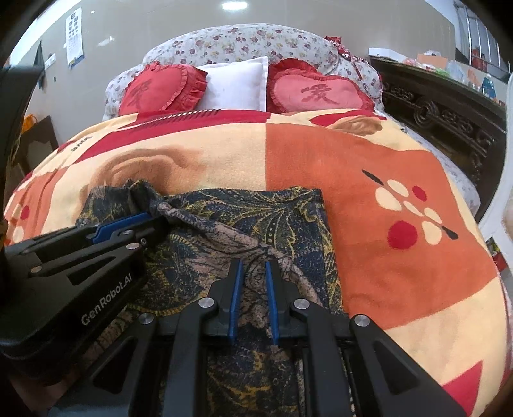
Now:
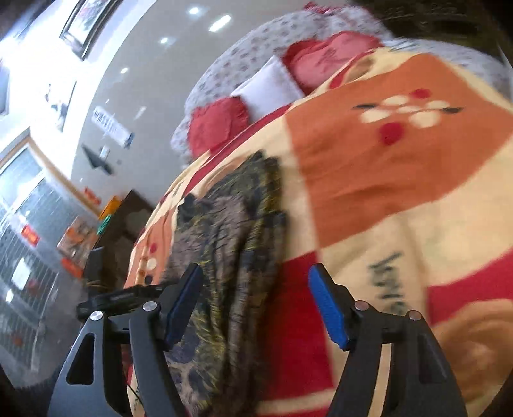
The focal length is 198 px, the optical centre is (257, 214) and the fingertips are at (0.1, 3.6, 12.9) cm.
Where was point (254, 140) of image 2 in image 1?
[208, 135]
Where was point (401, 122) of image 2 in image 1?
[415, 225]
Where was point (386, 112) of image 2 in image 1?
[398, 202]
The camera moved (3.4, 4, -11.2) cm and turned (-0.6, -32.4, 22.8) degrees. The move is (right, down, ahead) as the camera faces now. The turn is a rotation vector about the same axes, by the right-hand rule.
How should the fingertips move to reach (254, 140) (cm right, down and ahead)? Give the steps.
Match in image 1: (208, 135)
Lens distortion: too large to triangulate
Estimated depth: about 31.0 cm
Right of the camera: about -0.5 cm
Down from the camera: about -12.2 cm
From the fingertips = (right, down, depth) - fingertips = (-0.5, -12.2, 31.0) - (0.1, 3.6, 12.9) = (-0.6, -15.8, 18.1) cm
Would closing now pinch that exact spot? no
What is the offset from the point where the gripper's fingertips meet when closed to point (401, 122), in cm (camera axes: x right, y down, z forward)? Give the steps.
Match in image 1: (415, 225)
Lens distortion: too large to triangulate
Estimated depth: about 15.2 cm
Right of the camera: about 15.6 cm
Down from the camera: about -10.0 cm
From the fingertips = (right, down, depth) - fingertips = (15.6, -10.0, 15.2) - (0.1, 3.6, 12.9) = (15.5, -13.6, 2.3) cm
Would closing now pinch that exact spot? no
